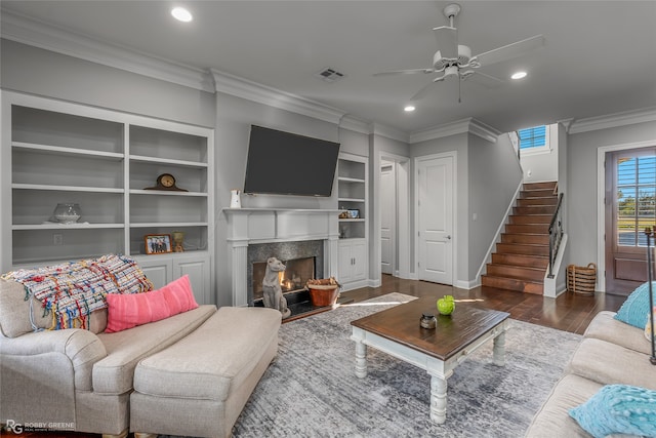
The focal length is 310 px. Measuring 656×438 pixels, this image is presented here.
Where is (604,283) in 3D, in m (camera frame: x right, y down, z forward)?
(4.28, 1.00, 4.73)

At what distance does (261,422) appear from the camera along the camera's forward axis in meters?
1.78

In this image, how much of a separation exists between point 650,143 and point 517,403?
478 centimetres

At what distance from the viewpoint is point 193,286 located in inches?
130

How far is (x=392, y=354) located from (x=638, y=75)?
13.3 ft

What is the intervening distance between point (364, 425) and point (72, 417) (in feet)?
5.09

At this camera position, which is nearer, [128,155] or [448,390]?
[448,390]

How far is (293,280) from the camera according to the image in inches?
172

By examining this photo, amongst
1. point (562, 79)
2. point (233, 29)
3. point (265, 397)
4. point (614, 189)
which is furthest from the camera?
point (614, 189)

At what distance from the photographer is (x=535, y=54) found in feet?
9.43

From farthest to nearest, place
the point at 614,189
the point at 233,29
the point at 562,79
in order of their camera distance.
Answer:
the point at 614,189 → the point at 562,79 → the point at 233,29

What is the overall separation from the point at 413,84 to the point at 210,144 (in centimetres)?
243

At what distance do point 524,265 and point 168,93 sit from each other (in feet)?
18.8

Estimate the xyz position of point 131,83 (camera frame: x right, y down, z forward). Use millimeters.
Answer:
(-1916, -1321, 2982)

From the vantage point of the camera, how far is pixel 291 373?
2.30 meters

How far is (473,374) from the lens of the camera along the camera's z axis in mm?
2281

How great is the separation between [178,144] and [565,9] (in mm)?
3737

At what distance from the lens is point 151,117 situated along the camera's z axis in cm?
310

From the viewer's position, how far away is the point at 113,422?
5.11 ft

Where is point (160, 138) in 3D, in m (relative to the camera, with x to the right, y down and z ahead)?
(-1.85, -0.88, 3.38)

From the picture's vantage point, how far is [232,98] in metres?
3.53

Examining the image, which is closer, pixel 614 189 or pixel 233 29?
pixel 233 29
